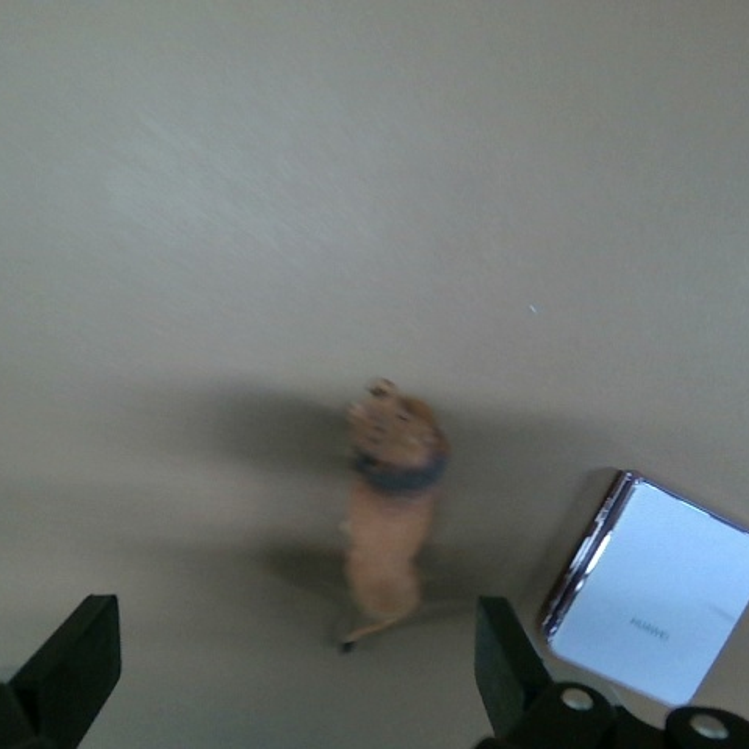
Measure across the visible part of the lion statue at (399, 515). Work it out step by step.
True size ≈ 3.0 cm
Endpoints: (347, 513), (433, 517)
Size in the image = √((433 − 347)² + (517 − 513)²) = 86 px
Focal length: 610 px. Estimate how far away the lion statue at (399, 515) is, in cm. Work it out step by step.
Depth = focal length × true size / size in the image = 610 × 3.0 / 86 = 21.3 cm
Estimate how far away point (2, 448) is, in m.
0.256
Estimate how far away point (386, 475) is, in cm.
19.6
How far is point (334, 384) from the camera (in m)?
0.256
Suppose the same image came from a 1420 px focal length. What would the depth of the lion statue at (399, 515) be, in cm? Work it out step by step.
Depth = focal length × true size / size in the image = 1420 × 3.0 / 86 = 49.5 cm
